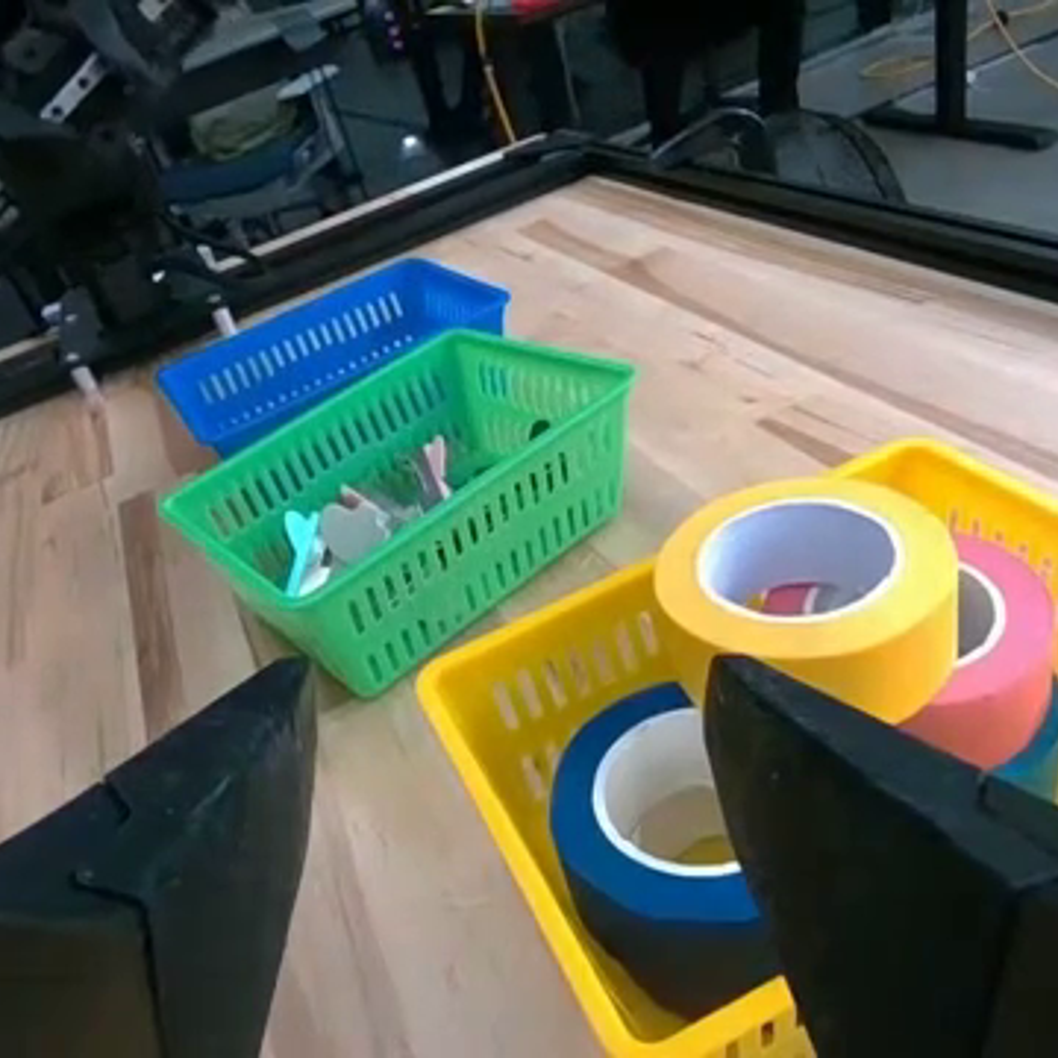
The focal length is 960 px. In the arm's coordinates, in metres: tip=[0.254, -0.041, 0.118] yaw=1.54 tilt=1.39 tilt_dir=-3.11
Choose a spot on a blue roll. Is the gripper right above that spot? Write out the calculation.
Blue roll: at (1041, 750)
Where the gripper would land: below the picture
Gap right in the picture: about 0.091 m
Gap up in the picture: about 0.065 m
Picture right, in the arm's axes = (cos(yaw), sin(yaw)) = (cos(1.54), sin(1.54)) = (0.031, 1.000)
Picture up, in the arm's axes = (-sin(yaw), cos(yaw)) = (-1.000, 0.031)
Move = gap right * picture right + gap up * picture up = 0.091 * (0.031, 1.000) + 0.065 * (-1.000, 0.031) = (-0.062, 0.093) m
New position = tip + move = (0.254, -0.041) + (-0.062, 0.093) = (0.192, 0.052) m
Distance to move = sqrt((-0.062)^2 + 0.093^2) = 0.112 m
Lined up (within 0.02 m)? 0.112 >= 0.02, so no
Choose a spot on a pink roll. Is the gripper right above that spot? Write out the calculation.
Pink roll: at (983, 718)
Where the gripper would land: below the picture
Gap right in the picture: about 0.077 m
Gap up in the picture: about 0.060 m
Picture right, in the arm's axes = (cos(yaw), sin(yaw)) = (cos(1.54), sin(1.54)) = (0.031, 1.000)
Picture up, in the arm's axes = (-sin(yaw), cos(yaw)) = (-1.000, 0.031)
Move = gap right * picture right + gap up * picture up = 0.077 * (0.031, 1.000) + 0.060 * (-1.000, 0.031) = (-0.058, 0.079) m
New position = tip + move = (0.254, -0.041) + (-0.058, 0.079) = (0.196, 0.038) m
Distance to move = sqrt((-0.058)^2 + 0.079^2) = 0.098 m
Lined up (within 0.02 m)? 0.098 >= 0.02, so no
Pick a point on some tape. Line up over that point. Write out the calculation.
Tape: at (636, 821)
Where the gripper would land: below the picture
Gap right in the picture: about 0.004 m
Gap up in the picture: about 0.056 m
Picture right, in the arm's axes = (cos(yaw), sin(yaw)) = (cos(1.54), sin(1.54)) = (0.031, 1.000)
Picture up, in the arm's axes = (-sin(yaw), cos(yaw)) = (-1.000, 0.031)
Move = gap right * picture right + gap up * picture up = 0.004 * (0.031, 1.000) + 0.056 * (-1.000, 0.031) = (-0.056, 0.006) m
New position = tip + move = (0.254, -0.041) + (-0.056, 0.006) = (0.198, -0.035) m
Distance to move = sqrt((-0.056)^2 + 0.006^2) = 0.056 m
Lined up before the move (within 0.02 m)? 0.056 >= 0.02, so no
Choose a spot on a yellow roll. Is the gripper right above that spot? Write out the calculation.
Yellow roll: at (818, 530)
Where the gripper would land: below the picture
Gap right in the picture: about 0.061 m
Gap up in the picture: about 0.101 m
Picture right, in the arm's axes = (cos(yaw), sin(yaw)) = (cos(1.54), sin(1.54)) = (0.031, 1.000)
Picture up, in the arm's axes = (-sin(yaw), cos(yaw)) = (-1.000, 0.031)
Move = gap right * picture right + gap up * picture up = 0.061 * (0.031, 1.000) + 0.101 * (-1.000, 0.031) = (-0.099, 0.064) m
New position = tip + move = (0.254, -0.041) + (-0.099, 0.064) = (0.155, 0.023) m
Distance to move = sqrt((-0.099)^2 + 0.064^2) = 0.118 m
Lined up (within 0.02 m)? 0.118 >= 0.02, so no
